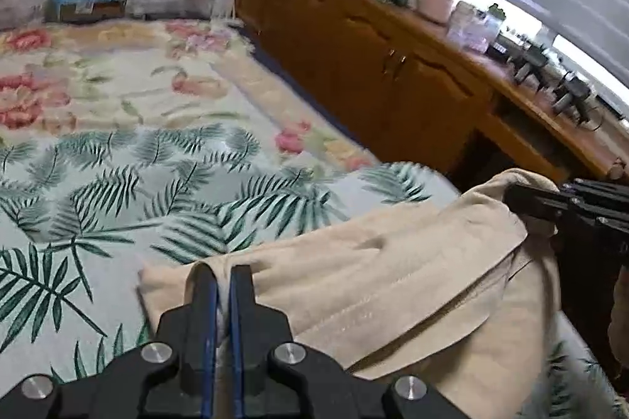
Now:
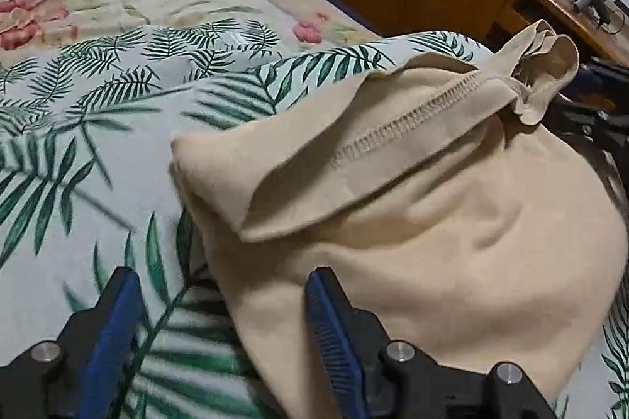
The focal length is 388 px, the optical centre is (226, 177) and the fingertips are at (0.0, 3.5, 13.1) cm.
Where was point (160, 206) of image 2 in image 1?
[127, 319]
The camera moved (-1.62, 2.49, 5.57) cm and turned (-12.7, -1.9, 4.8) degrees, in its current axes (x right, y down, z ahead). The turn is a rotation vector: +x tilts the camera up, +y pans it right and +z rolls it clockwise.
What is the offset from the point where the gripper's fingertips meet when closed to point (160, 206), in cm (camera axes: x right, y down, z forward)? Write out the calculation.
Match in image 1: (127, 319)
Lens distortion: too large to triangulate
Depth by eye ≈ 15.9 cm
Right of the camera = (x - centre x) · depth / focal length = (160 - 226) · 15.9 / 388 = -2.7 cm
Down from the camera = (y - centre y) · depth / focal length = (206 - 177) · 15.9 / 388 = 1.2 cm
From the fingertips = (right, down, depth) - fingertips = (-2.7, 1.2, 15.9) - (0.0, 3.5, 13.1) = (-2.7, -2.3, 2.8) cm
Between the fingers? no
